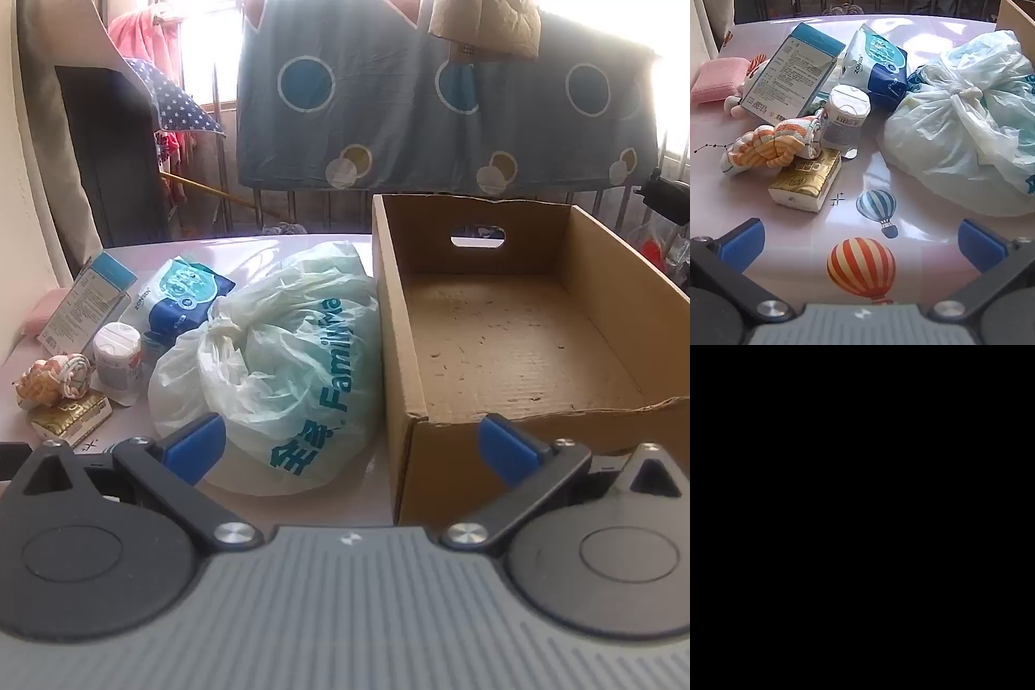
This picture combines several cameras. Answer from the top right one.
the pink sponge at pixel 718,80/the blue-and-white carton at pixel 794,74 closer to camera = blue-and-white carton
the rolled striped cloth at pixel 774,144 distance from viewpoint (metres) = 0.28
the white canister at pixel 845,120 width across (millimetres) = 41
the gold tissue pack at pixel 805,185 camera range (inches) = 11
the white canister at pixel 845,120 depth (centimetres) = 30
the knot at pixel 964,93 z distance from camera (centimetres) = 29
